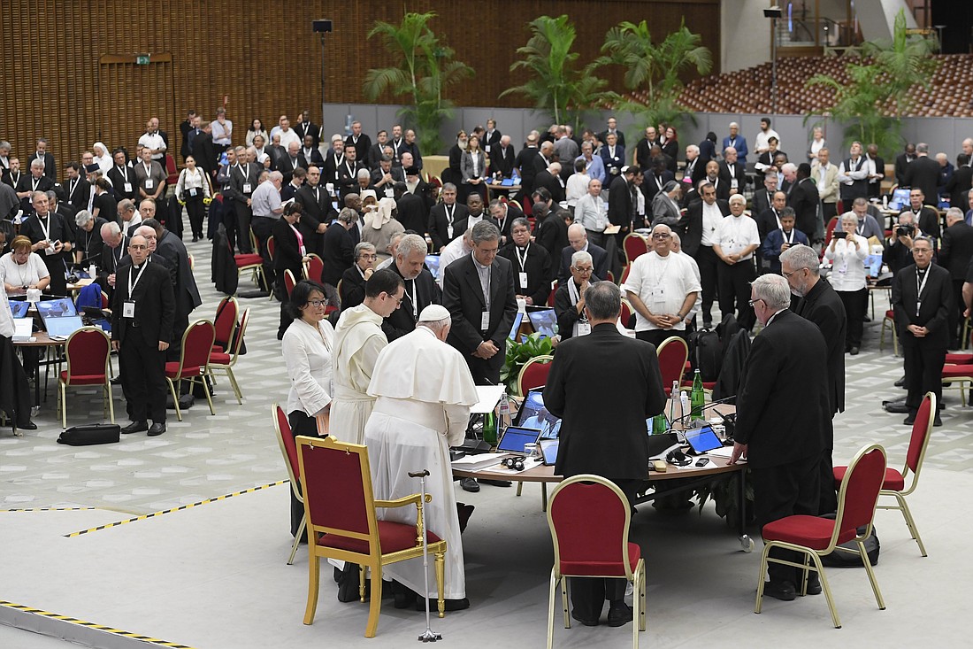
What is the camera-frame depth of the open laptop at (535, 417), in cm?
1277.9
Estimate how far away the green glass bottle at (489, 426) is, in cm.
1266.8
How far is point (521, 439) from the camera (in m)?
12.425
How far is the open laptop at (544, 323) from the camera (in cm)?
1969.3
